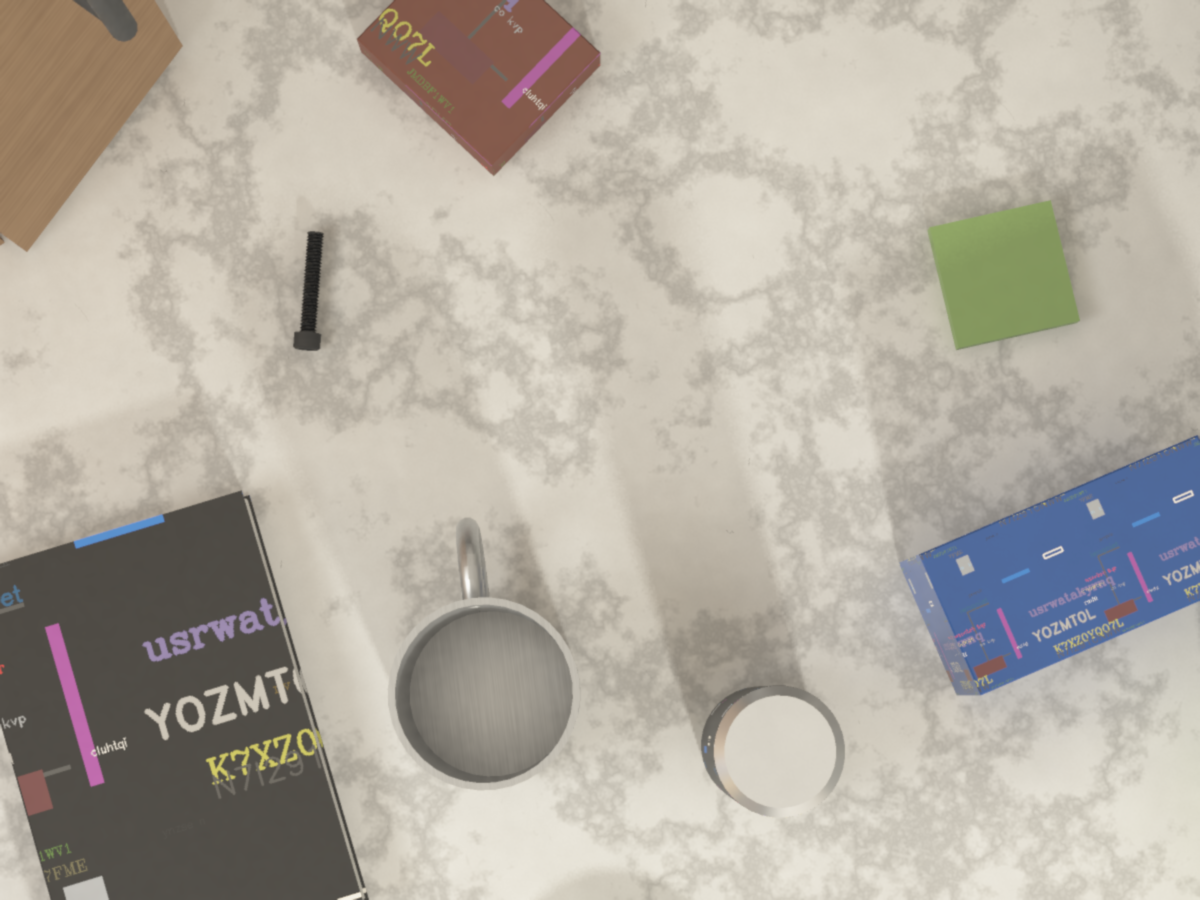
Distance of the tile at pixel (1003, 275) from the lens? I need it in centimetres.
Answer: approximately 124 cm
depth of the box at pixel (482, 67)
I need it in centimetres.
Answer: approximately 123 cm
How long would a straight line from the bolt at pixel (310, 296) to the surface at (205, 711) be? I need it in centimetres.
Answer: approximately 19 cm
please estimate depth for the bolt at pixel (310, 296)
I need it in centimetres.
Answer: approximately 124 cm
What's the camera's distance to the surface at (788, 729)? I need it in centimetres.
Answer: approximately 110 cm
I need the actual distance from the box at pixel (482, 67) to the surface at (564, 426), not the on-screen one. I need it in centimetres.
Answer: approximately 17 cm
